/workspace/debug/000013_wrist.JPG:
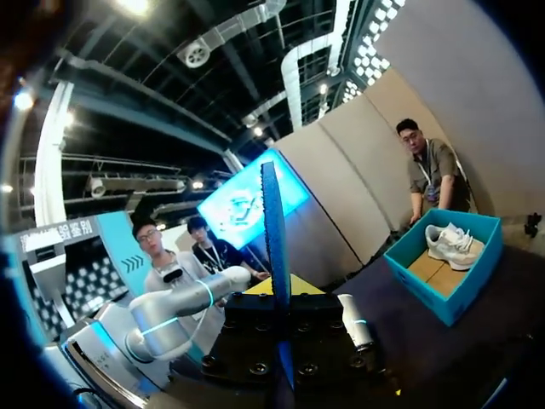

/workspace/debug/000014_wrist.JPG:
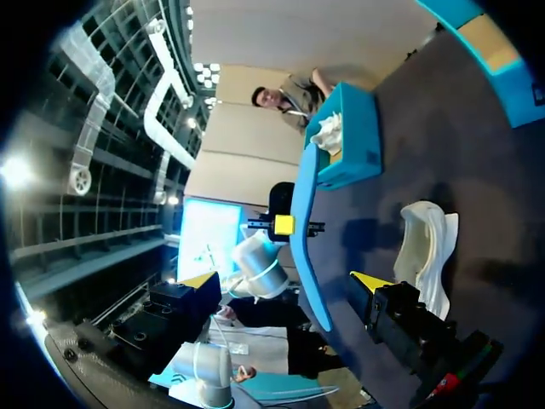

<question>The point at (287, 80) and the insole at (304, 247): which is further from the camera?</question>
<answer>the point at (287, 80)</answer>
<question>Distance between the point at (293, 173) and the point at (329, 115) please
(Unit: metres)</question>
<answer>about 1.65 m</answer>
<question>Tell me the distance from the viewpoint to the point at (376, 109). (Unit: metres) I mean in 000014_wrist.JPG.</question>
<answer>about 0.48 m</answer>
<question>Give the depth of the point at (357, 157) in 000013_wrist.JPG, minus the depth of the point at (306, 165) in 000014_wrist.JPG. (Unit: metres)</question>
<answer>1.74 m</answer>
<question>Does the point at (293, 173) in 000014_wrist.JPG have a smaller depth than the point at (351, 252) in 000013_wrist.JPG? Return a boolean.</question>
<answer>false</answer>
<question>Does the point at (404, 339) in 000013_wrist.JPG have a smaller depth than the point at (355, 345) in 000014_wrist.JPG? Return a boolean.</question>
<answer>true</answer>
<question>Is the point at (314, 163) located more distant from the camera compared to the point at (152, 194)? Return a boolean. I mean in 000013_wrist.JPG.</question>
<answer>false</answer>
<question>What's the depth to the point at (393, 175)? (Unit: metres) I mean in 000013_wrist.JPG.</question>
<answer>about 1.93 m</answer>
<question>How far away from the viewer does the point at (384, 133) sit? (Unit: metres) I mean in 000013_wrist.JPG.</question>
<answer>about 1.89 m</answer>
